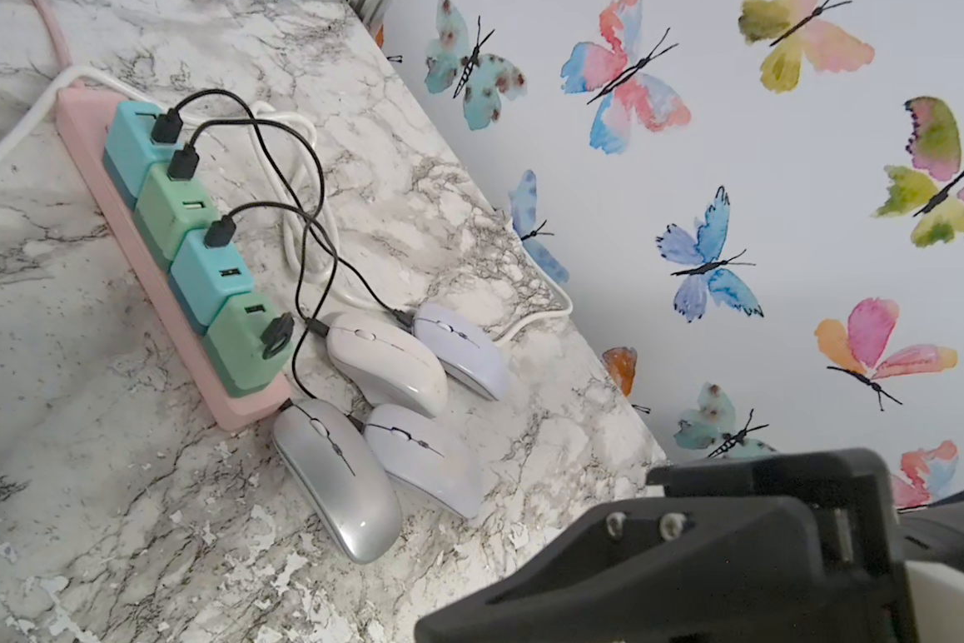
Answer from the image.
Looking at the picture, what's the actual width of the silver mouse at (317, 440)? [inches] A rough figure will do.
Best guess: 2 inches.
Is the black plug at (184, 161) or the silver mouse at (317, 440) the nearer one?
Going with the black plug.
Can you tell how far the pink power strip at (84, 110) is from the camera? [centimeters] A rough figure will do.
Around 36 centimeters.
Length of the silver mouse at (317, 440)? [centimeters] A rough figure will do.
About 11 centimeters.
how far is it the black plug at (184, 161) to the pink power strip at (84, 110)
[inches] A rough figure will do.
Looks like 4 inches.
